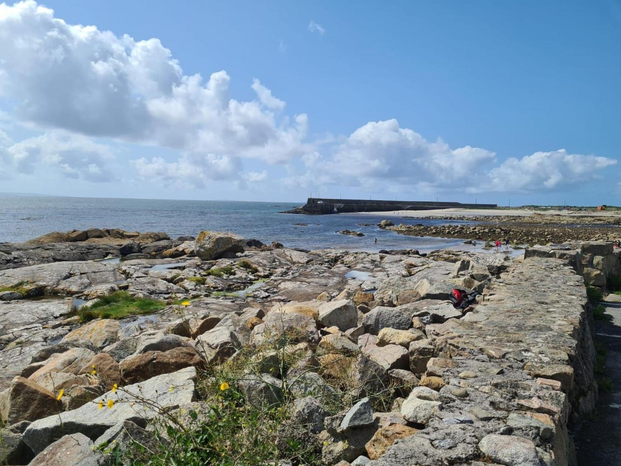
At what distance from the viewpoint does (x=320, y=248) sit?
3344 centimetres

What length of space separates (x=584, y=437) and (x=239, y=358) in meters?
4.32

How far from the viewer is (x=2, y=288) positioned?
52.7 feet

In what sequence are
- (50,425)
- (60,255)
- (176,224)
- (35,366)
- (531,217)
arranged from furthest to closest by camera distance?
(531,217), (176,224), (60,255), (35,366), (50,425)

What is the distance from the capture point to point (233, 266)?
21781 millimetres

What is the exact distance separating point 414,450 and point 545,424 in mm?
1154

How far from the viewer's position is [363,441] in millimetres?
3303

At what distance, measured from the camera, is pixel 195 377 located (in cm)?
450

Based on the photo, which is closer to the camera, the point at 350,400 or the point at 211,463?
the point at 211,463

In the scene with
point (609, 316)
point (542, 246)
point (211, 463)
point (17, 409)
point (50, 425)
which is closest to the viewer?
point (211, 463)

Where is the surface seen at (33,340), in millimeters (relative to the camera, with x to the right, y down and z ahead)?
(-7313, 2836, 10672)

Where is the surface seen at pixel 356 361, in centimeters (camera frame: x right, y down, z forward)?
(50, 139, 439)

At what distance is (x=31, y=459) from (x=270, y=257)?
20.3 m

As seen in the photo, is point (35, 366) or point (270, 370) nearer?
point (270, 370)

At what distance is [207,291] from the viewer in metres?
17.0

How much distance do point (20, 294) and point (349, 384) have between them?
1623 cm

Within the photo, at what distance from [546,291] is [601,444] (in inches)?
148

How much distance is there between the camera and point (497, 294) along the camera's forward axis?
8.05 meters

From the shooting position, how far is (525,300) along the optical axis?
7.43 metres

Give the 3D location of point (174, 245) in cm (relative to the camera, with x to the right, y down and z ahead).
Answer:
(-1024, 92, 3038)

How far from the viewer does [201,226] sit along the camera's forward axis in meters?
60.8

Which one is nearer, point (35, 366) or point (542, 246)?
point (35, 366)

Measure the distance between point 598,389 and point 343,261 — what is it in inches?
724
